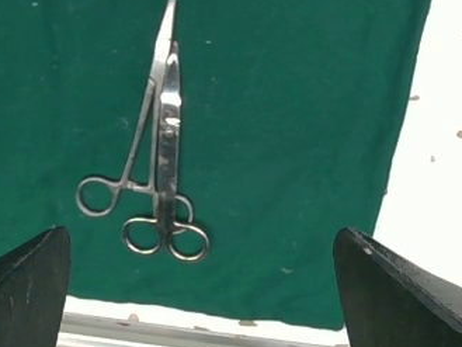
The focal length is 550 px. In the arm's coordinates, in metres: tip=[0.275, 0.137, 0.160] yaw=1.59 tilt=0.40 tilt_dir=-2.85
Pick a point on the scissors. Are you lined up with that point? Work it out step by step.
Scissors: pixel (162, 100)
Going straight down, the gripper lands at: (237, 69)
Error right in the image ≈ -0.039 m
Error up in the image ≈ -0.018 m
Image right, in the arm's axes = (cos(yaw), sin(yaw)) = (cos(1.59), sin(1.59)) = (-0.019, 1.000)
Image up, in the arm's axes = (-sin(yaw), cos(yaw)) = (-1.000, -0.019)
Move = error right × image right + error up × image up = -0.039 × (-0.019, 1.000) + (-0.018) × (-1.000, -0.019) = (0.019, -0.039) m
Goal = tip + move = (0.275, 0.137) + (0.019, -0.039) = (0.294, 0.098) m
Length of the move = √(0.019² + (-0.039)²) = 0.043 m
Lined up (within 0.02 m)? 0.043 ≥ 0.02, so no
